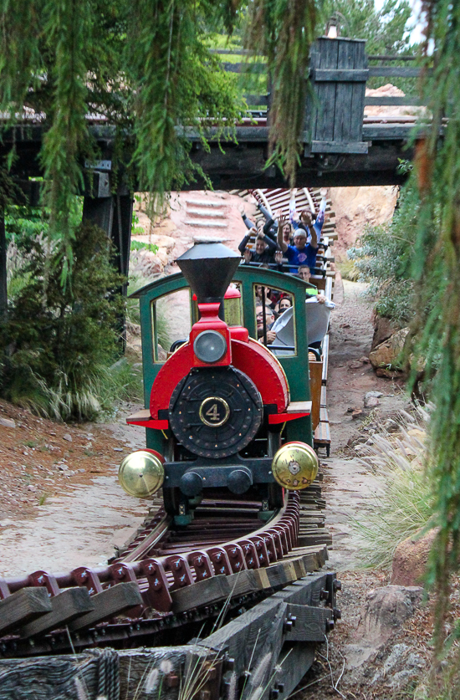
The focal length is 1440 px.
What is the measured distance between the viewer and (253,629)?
6105 millimetres

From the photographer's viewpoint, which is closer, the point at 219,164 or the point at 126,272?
the point at 219,164

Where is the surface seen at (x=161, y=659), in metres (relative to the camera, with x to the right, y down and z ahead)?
(-0.25, 1.12, 5.21)

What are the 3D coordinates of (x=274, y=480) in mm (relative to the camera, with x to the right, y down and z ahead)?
(318, 927, 10242)

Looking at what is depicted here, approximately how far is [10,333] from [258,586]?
1213 centimetres

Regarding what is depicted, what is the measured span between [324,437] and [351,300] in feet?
75.1

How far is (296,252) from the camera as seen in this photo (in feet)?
69.3

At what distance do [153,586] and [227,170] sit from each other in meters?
13.9

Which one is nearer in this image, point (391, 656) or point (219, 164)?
point (391, 656)

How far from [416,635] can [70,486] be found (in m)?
8.27

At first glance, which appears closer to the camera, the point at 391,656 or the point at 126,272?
the point at 391,656

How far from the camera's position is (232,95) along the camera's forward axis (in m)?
12.5

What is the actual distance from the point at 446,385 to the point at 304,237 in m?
17.9

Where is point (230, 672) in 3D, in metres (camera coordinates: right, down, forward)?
(0.00, 1.20, 5.36)

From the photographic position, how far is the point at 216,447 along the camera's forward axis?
33.6 feet

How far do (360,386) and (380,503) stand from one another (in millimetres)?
13339

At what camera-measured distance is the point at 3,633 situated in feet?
17.1

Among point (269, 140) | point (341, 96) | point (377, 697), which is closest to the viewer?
point (269, 140)

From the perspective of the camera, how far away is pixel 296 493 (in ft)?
40.2

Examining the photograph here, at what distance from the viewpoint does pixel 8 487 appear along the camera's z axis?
553 inches

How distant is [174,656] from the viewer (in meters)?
5.21

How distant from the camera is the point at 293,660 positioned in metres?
6.92

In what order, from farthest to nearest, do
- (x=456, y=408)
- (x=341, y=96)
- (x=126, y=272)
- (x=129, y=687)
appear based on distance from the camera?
(x=126, y=272), (x=341, y=96), (x=129, y=687), (x=456, y=408)
